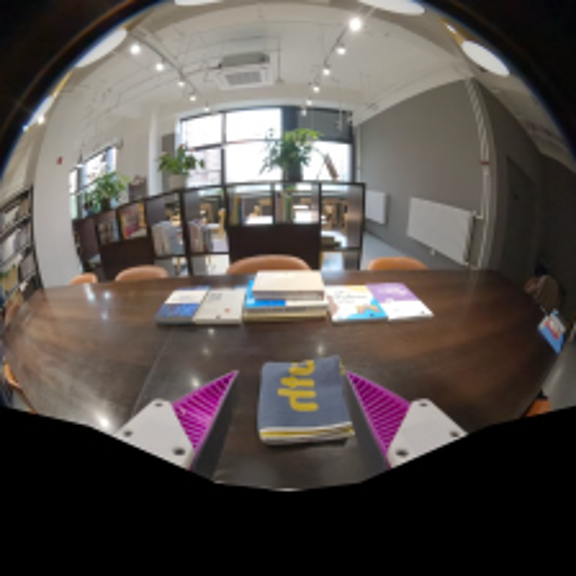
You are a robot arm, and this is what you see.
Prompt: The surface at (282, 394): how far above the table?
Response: 4.5 cm

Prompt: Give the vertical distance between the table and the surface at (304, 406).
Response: 4.1 cm

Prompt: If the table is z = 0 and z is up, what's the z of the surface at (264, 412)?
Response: 4.0 cm

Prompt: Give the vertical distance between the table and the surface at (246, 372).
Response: 0.0 cm

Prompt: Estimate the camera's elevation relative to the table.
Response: 39.7 cm

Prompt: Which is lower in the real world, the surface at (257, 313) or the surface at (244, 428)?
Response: the surface at (244, 428)

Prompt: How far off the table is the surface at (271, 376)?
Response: 4.9 cm

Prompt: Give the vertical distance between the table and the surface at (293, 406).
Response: 4.2 cm

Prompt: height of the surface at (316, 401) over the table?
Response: 4.0 cm

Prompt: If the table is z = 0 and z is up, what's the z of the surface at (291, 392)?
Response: 4.5 cm

